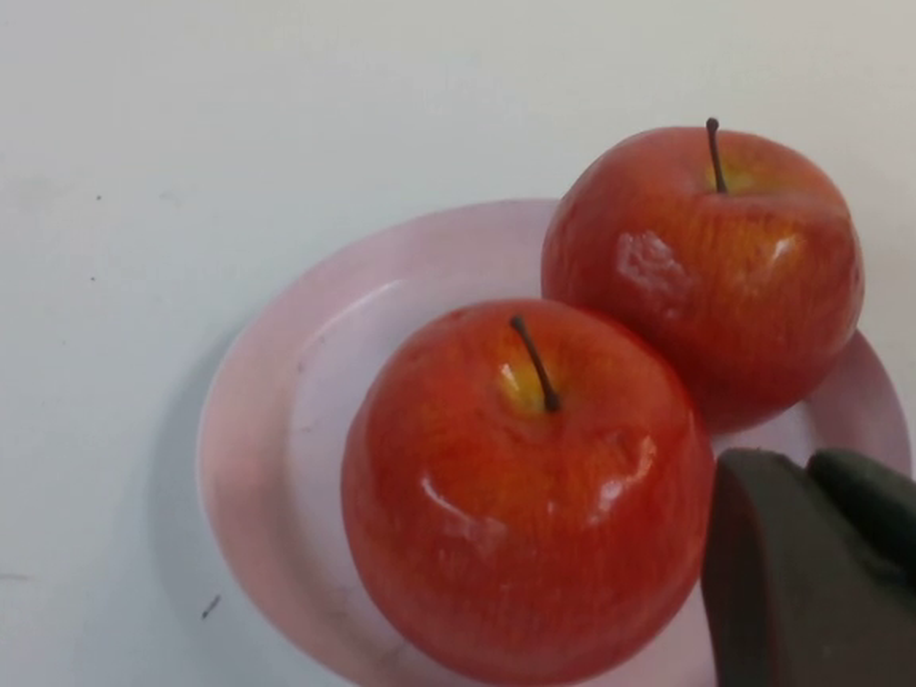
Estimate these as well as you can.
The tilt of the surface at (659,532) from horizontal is 67 degrees.
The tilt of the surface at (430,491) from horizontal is 39 degrees.
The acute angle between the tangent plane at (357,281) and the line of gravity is 36 degrees.
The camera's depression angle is 44 degrees.
